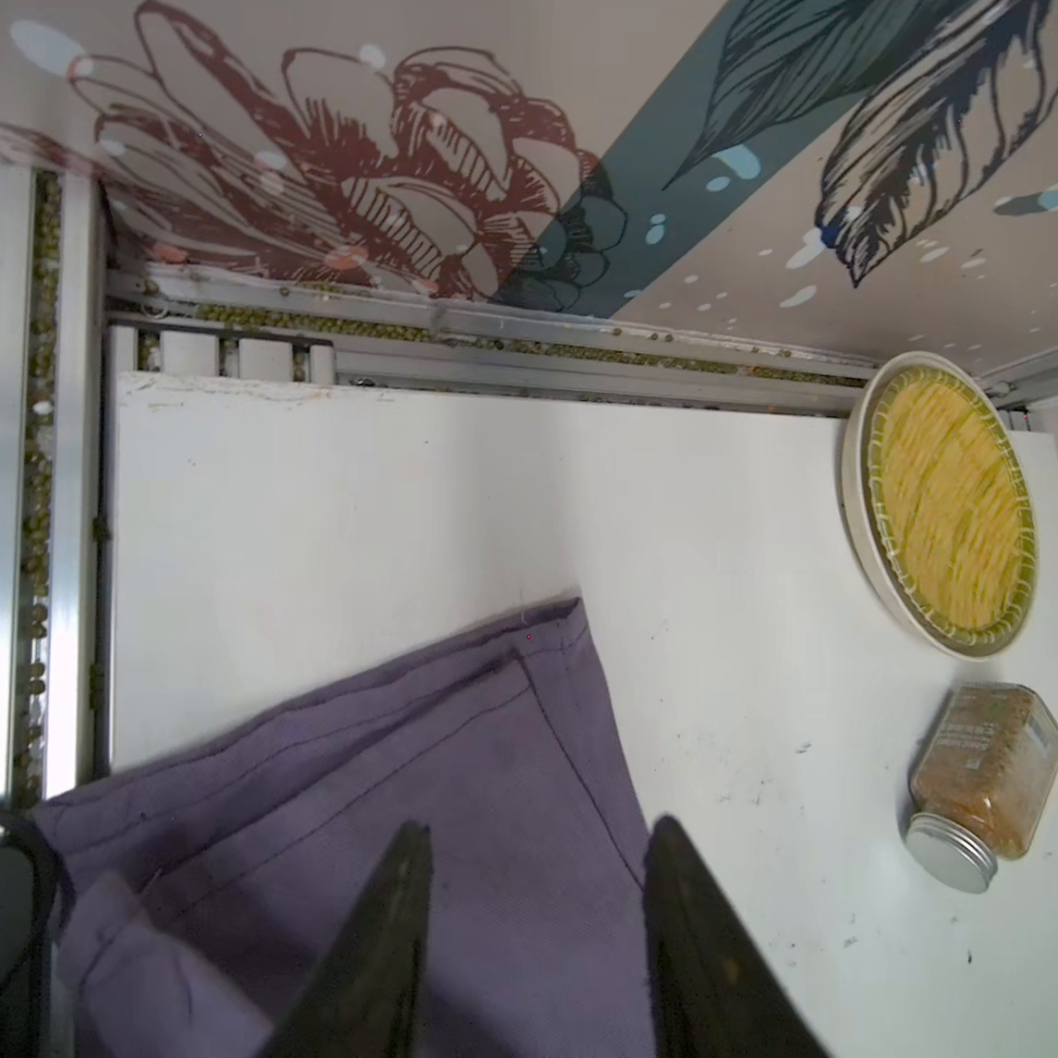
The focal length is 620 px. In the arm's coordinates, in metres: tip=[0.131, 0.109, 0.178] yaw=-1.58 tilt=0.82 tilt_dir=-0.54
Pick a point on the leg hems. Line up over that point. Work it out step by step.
Leg hems: at (421, 766)
Where the gripper would land: (328, 717)
Gap right in the picture ≈ 0.039 m
Gap up in the picture ≈ -0.021 m
Picture right, in the arm's axes = (cos(yaw), sin(yaw)) = (cos(-1.58), sin(-1.58)) = (-0.009, -1.000)
Picture up, in the arm's axes = (-sin(yaw), cos(yaw)) = (1.000, -0.009)
Move = gap right × picture right + gap up × picture up = 0.039 × (-0.009, -1.000) + (-0.021) × (1.000, -0.009) = (-0.021, -0.039) m
Goal = tip + move = (0.131, 0.109) + (-0.021, -0.039) = (0.110, 0.070) m
Length of the move = √((-0.021)² + (-0.039)²) = 0.044 m
Already lined up (within 0.02 m)? 0.044 ≥ 0.02, so no
